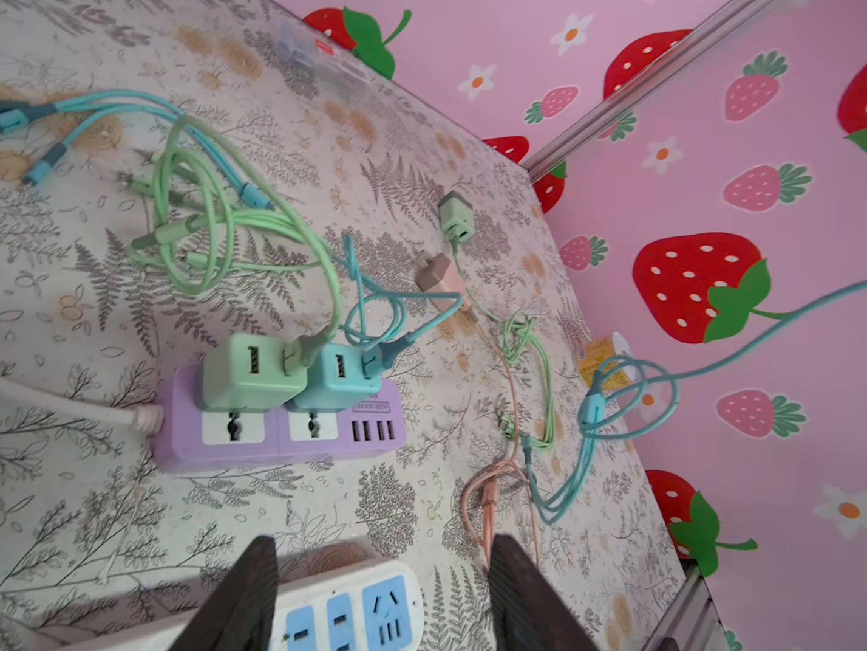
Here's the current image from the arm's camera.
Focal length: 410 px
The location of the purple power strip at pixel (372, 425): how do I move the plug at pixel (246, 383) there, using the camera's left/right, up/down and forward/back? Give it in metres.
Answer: right by 0.054, then down by 0.041, then forward by 0.097
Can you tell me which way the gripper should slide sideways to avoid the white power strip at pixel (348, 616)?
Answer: right
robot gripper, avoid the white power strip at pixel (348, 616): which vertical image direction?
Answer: up
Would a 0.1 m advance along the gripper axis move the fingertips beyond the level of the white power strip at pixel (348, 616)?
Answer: Yes.
